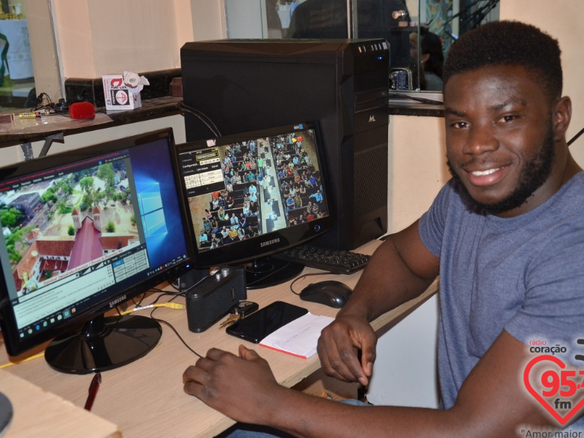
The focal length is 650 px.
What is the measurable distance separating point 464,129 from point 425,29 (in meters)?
1.49

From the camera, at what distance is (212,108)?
2.06 metres

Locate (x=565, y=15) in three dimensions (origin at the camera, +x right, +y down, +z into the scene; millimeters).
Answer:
(757, -564, 1827)

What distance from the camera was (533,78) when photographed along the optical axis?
1.12 meters

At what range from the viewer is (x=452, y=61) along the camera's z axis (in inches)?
47.3

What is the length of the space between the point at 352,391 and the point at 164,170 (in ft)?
4.20

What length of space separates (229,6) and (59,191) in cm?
189

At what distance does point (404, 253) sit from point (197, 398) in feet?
2.17

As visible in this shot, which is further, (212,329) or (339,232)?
(339,232)

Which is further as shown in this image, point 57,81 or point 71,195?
point 57,81

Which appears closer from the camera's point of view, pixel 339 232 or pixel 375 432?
pixel 375 432

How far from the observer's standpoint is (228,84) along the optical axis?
6.58 ft

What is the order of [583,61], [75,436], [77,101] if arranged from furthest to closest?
1. [77,101]
2. [583,61]
3. [75,436]

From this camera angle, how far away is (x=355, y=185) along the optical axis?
1.94 meters

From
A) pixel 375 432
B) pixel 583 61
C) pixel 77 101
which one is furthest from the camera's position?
pixel 77 101

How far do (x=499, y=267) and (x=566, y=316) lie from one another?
0.65ft

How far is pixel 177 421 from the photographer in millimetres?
1146

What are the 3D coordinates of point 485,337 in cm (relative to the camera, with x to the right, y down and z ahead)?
(36, 22, 122)

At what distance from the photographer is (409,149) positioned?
7.09 feet

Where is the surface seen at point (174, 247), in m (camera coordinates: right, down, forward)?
(-0.27, 0.06, 1.50)

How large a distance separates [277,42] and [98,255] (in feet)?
3.16

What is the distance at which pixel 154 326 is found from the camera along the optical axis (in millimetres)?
1493

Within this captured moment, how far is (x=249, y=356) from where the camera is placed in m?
1.28
